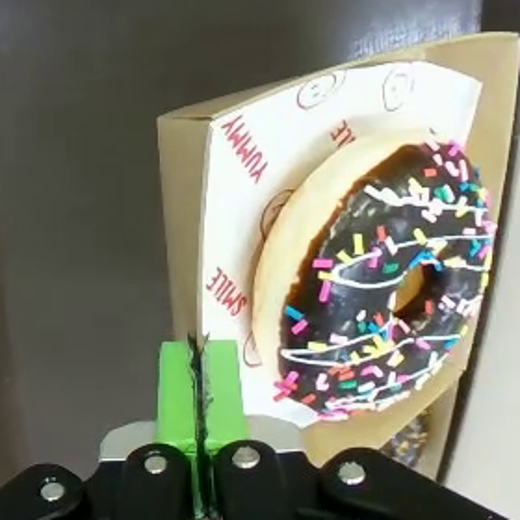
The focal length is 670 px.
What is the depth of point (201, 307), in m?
0.16
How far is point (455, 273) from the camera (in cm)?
18.5
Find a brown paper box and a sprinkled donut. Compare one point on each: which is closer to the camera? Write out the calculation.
Brown paper box: at (487, 54), depth: about 18.8 cm
Sprinkled donut: at (392, 207), depth: about 16.7 cm
Depths: 16.7 < 18.8
Closer to the camera: sprinkled donut
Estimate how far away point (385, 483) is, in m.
0.09
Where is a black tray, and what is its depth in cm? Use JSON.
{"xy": [75, 17], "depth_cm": 30.5}
